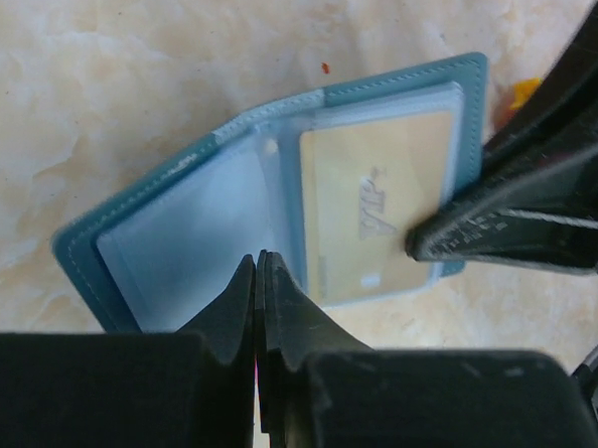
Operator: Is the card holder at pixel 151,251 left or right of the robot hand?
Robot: Left.
